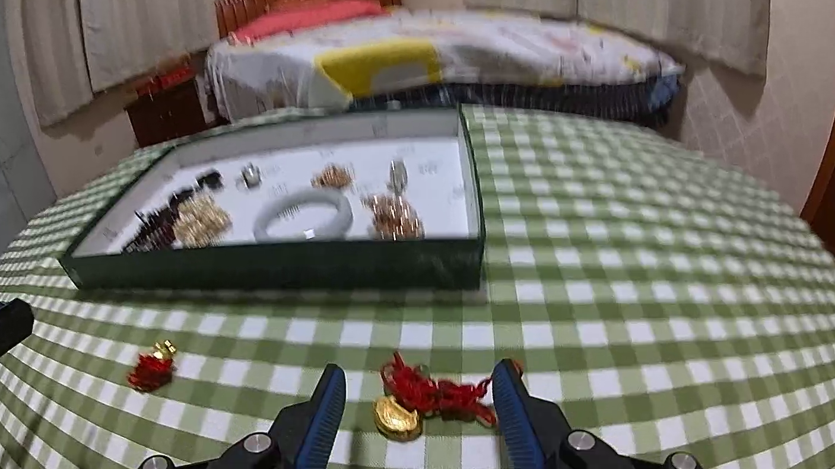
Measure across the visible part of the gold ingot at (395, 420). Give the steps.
Real span ≈ 2.1 cm
Edge pixels: (373, 406), (419, 435)
Span in pixels = √((419 - 373)² + (435 - 406)²) = 54 px
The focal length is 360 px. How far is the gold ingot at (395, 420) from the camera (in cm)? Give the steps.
Distance from the camera = focal length × real span / span in pixels = 360 × 2.1 / 54 = 14.0 cm
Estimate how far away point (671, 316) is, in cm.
16.7
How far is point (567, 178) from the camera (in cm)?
27.8
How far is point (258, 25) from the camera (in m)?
1.583
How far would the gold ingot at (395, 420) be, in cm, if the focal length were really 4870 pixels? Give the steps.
Distance from the camera = focal length × real span / span in pixels = 4870 × 2.1 / 54 = 189.4 cm
